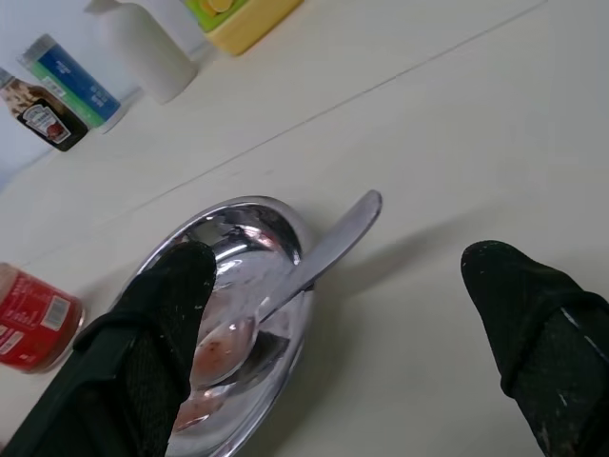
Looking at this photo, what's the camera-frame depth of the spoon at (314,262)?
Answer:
about 14.5 centimeters
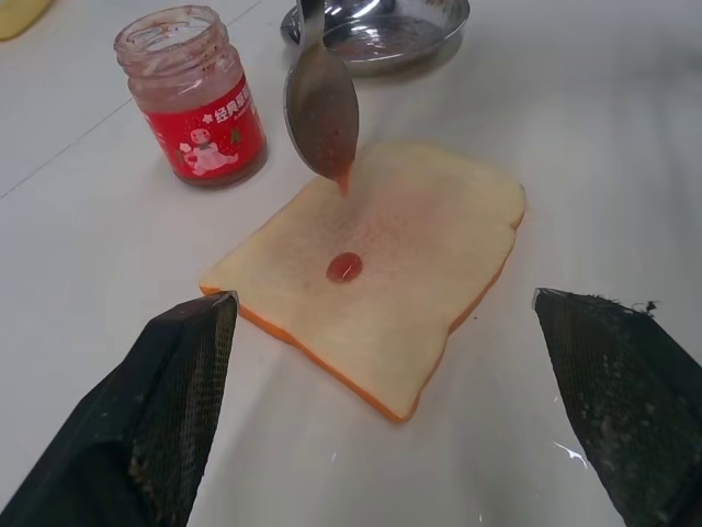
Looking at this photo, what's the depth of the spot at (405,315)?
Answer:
about 17.8 centimeters
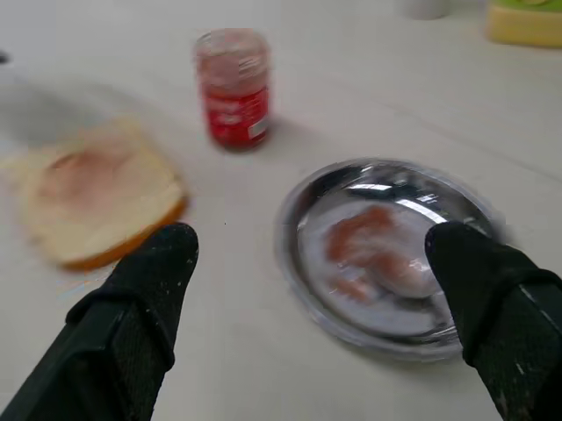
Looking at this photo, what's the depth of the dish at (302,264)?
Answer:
about 21.3 centimeters
